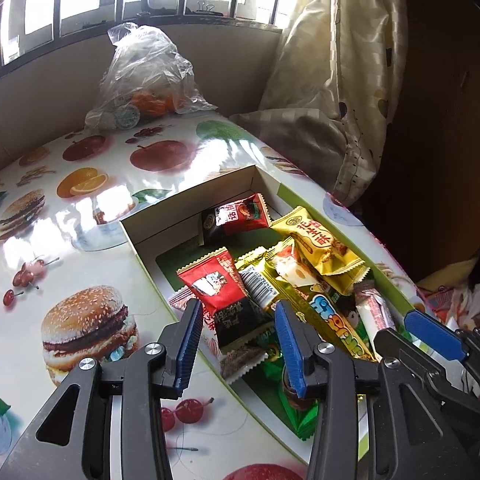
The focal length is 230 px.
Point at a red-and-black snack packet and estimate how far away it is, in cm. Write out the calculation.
Pixel: (212, 277)
Endpoints: (203, 257), (249, 340)
Size in pixels = √((249 - 203)² + (340 - 257)²) = 95 px
Physical size ≈ 6.4 cm
Distance = focal length × physical size / size in pixels = 230 × 6.4 / 95 = 15.5 cm
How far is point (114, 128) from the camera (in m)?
0.326
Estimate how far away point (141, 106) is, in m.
0.320
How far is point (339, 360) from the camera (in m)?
0.068
